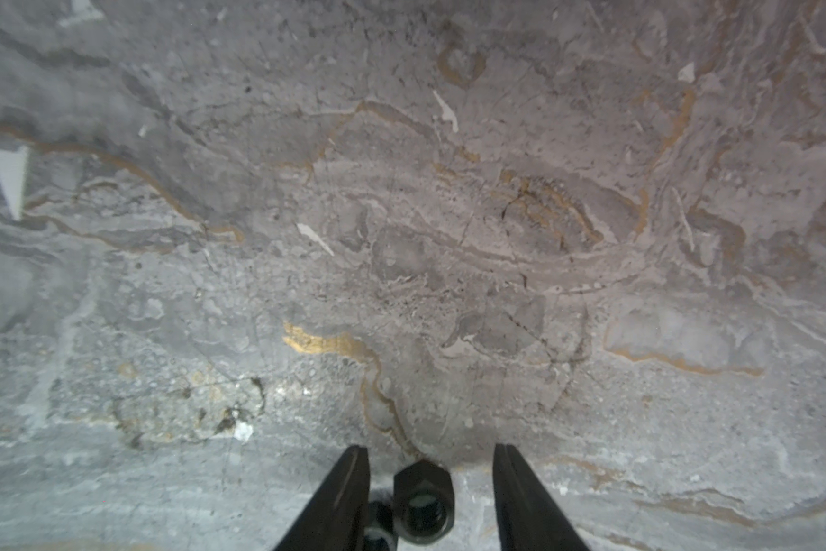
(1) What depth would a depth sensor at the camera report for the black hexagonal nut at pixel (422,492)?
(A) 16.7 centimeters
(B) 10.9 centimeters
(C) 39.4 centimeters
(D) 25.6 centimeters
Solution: B
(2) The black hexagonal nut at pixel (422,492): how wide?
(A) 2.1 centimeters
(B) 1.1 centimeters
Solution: A
